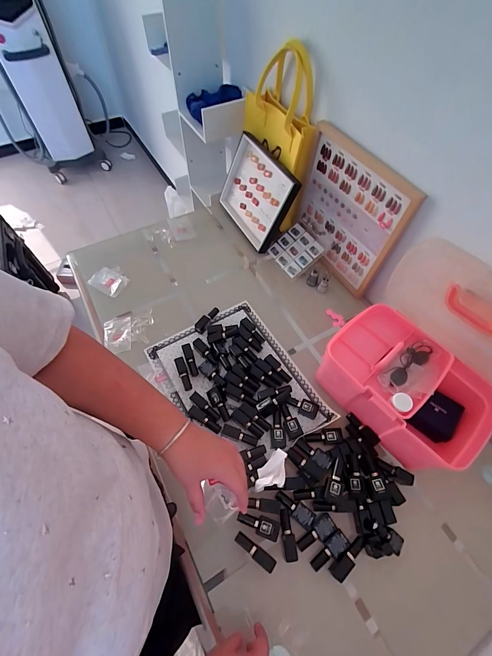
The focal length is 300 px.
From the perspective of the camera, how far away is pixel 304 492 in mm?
576

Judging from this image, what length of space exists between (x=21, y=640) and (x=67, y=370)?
0.855 feet

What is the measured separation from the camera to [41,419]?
0.221 meters

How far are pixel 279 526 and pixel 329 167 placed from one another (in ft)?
2.585

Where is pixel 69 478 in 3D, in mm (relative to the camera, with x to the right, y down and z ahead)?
(-132, 112, 223)

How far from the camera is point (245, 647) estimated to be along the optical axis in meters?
0.433

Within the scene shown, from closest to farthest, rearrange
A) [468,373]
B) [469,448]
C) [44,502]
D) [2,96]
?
[44,502] → [469,448] → [468,373] → [2,96]

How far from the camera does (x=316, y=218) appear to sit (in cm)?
84.6

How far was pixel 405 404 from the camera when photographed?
538 mm

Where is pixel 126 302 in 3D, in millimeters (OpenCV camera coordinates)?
(-358, -77, 893)

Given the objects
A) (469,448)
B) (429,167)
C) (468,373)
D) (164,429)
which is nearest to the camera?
(164,429)

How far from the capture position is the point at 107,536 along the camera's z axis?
27.3 cm

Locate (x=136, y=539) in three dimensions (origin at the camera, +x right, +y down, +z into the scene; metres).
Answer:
(-0.115, 0.222, 0.314)

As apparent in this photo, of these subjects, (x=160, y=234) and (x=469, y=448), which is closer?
(x=469, y=448)

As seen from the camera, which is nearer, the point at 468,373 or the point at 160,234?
the point at 468,373

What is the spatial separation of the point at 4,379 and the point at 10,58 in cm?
246.6

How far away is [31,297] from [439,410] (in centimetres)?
74.0

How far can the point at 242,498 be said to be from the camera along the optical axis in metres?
0.417

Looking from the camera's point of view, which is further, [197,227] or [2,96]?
[2,96]

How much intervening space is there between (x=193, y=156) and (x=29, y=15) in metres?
1.357

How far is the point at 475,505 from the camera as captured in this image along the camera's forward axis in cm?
63.2

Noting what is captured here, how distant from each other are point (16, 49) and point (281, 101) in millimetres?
1872

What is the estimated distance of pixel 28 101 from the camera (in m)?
1.919
